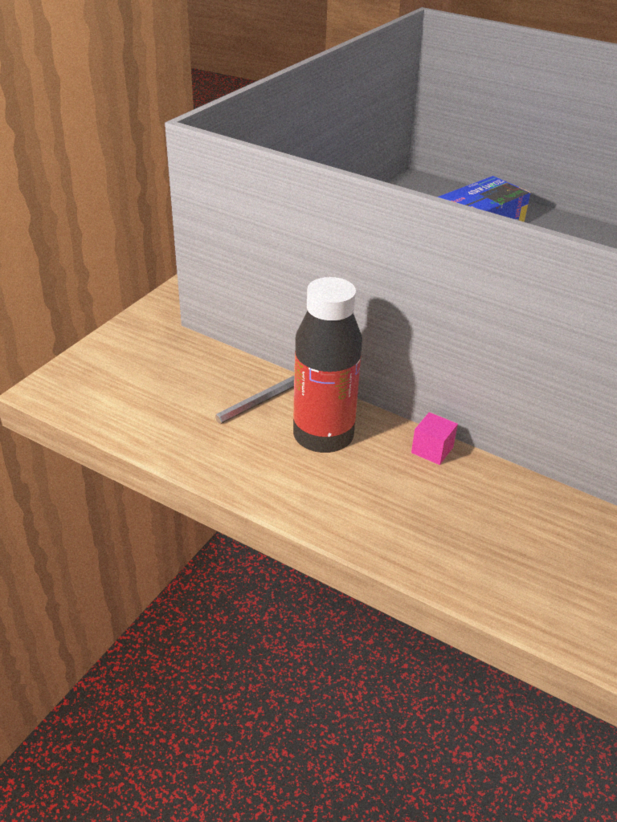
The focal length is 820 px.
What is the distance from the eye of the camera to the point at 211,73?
4.045 m

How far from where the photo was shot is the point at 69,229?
1.050m

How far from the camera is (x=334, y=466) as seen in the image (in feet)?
1.834

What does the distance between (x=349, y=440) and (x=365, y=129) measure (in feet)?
1.277

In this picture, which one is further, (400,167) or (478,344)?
(400,167)

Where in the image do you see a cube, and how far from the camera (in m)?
[434, 438], 0.553 m

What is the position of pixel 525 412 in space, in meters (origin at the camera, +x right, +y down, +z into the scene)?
(0.142, 0.001, 0.539)

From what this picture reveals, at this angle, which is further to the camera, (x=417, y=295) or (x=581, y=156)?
(x=581, y=156)

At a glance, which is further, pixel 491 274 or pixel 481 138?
pixel 481 138

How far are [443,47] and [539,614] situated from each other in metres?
0.615

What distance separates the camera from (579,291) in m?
0.473

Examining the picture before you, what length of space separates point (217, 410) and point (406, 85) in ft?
1.517

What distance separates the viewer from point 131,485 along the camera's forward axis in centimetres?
57.4

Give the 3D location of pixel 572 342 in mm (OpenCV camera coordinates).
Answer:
(158, -41, 493)

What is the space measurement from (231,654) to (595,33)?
286.4 cm

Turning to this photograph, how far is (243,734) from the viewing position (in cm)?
139.9

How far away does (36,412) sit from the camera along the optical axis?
0.593m

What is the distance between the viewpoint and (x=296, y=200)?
1.802ft
